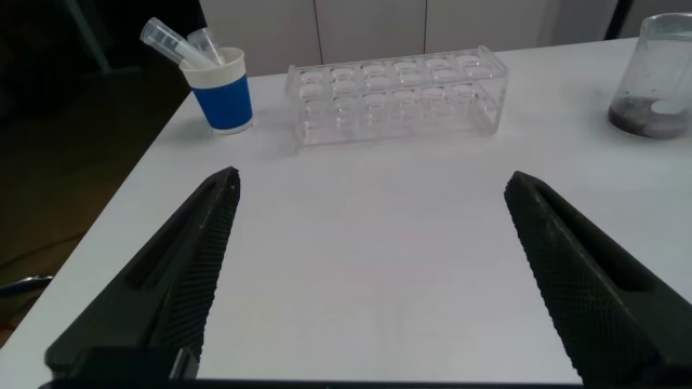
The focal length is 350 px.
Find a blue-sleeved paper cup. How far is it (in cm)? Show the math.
Location: (220, 82)
Opposite edges: (214, 68), (236, 132)
Span in the image = √((236 - 214)² + (132 - 68)²) = 68 px
Physical span ≈ 8.6 cm
Distance = focal length · physical span / span in the image = 350 · 8.6 / 68 = 44.3 cm
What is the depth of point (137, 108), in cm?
243.9
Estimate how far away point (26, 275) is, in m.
1.39
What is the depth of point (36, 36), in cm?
265.2
